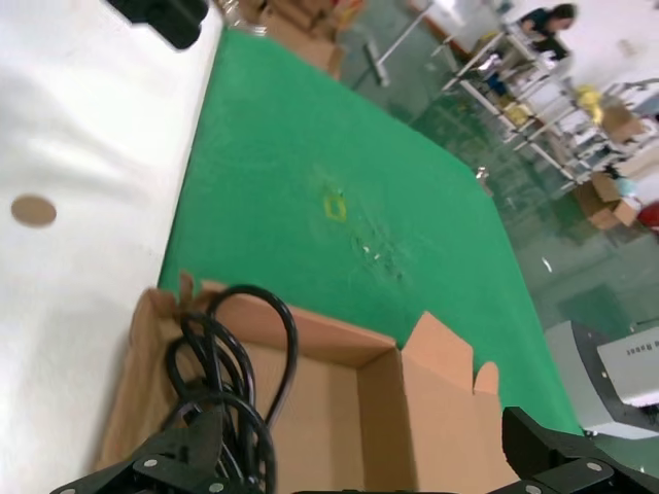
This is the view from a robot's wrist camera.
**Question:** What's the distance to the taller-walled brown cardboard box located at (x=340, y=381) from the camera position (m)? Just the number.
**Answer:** 0.36

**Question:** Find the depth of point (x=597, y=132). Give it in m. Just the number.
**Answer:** 4.32

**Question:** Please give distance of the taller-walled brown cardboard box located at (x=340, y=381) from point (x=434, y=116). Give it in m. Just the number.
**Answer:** 3.63

